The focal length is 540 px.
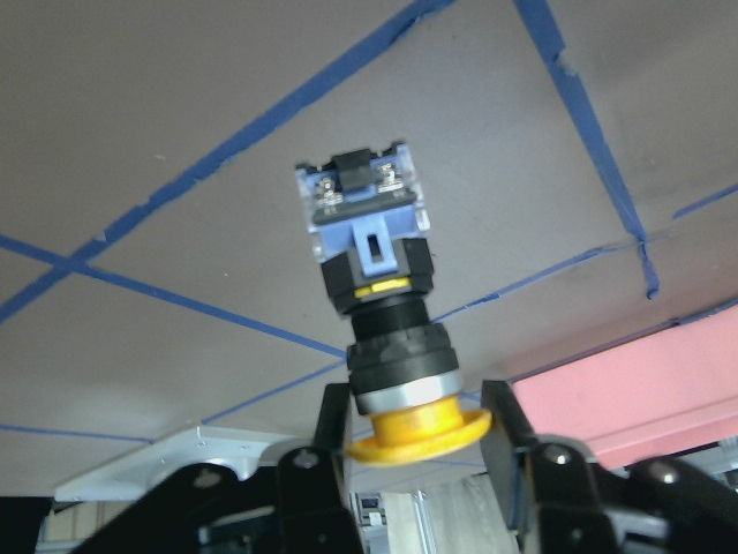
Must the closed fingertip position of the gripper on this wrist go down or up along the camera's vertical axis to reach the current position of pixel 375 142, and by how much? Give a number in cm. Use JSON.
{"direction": "up", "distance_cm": 9.7}

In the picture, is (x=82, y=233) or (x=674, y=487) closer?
(x=674, y=487)

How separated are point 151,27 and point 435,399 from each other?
0.480 ft

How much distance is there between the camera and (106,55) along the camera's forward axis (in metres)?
0.178

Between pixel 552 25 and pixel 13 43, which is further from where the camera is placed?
pixel 552 25

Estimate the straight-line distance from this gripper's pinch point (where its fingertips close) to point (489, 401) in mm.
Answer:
26

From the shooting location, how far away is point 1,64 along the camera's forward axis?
17.2 centimetres

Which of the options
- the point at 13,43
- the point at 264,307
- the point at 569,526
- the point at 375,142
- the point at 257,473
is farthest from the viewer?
the point at 264,307

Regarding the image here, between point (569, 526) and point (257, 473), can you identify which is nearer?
point (569, 526)

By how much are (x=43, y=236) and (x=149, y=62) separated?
0.112 m

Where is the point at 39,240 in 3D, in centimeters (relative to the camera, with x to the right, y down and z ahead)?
(-15.7, -1.6, 24.9)

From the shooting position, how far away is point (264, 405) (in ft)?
1.676

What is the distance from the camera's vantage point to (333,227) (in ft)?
0.418

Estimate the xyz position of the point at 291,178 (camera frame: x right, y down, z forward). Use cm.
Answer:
(-4.0, -4.4, 24.7)

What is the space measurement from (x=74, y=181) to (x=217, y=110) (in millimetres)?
70

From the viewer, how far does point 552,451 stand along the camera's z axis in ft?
0.359

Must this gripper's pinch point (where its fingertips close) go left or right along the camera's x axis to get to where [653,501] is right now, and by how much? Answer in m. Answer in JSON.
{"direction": "right", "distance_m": 0.038}

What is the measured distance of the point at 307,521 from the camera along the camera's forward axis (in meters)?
0.083

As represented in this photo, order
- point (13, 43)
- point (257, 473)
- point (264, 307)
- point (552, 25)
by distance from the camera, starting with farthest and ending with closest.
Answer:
1. point (264, 307)
2. point (552, 25)
3. point (13, 43)
4. point (257, 473)

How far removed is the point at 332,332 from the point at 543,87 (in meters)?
0.236

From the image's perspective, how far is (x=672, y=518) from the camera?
9.4cm

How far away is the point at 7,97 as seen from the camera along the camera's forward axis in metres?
0.183

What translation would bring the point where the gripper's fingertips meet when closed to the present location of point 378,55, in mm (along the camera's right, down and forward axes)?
(-11, -120, 40)

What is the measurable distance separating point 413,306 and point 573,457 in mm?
47

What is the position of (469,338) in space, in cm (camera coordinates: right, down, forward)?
(8.0, 5.5, 47.1)

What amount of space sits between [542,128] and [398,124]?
0.072m

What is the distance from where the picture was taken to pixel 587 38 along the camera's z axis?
0.212 metres
